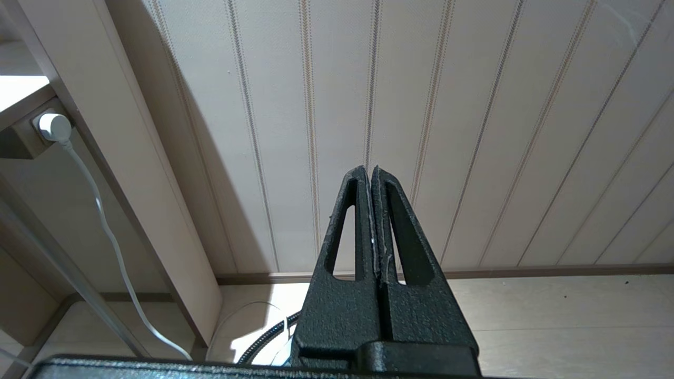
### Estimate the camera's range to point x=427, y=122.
It's 65.6 centimeters away.

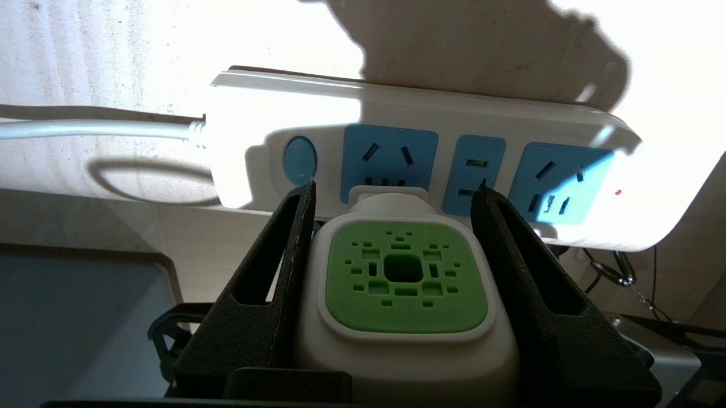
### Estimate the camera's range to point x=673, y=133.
It's 17.3 centimeters away.

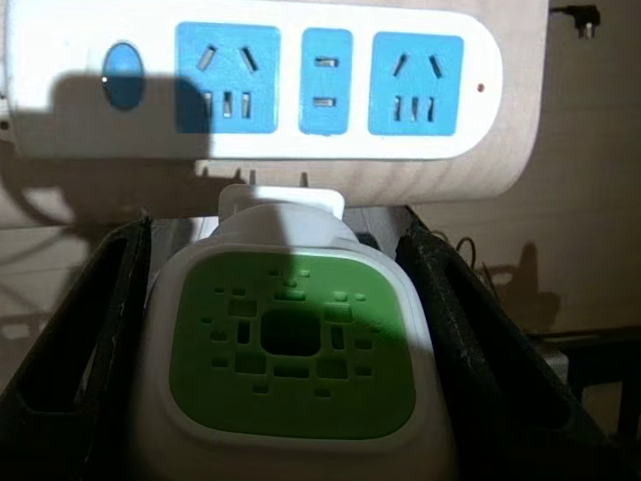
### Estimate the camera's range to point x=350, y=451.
It's 7.7 centimeters away.

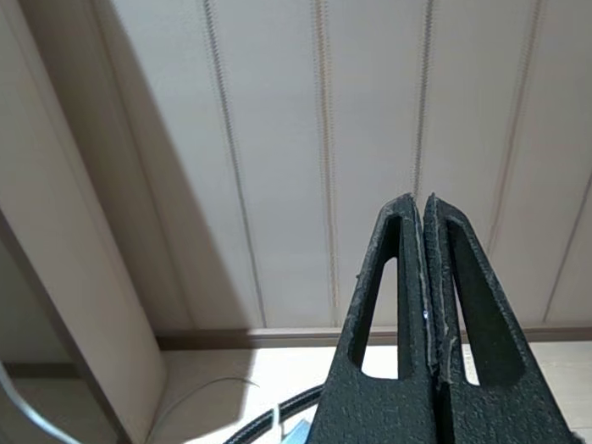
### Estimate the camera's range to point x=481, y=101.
It's 60.9 centimeters away.

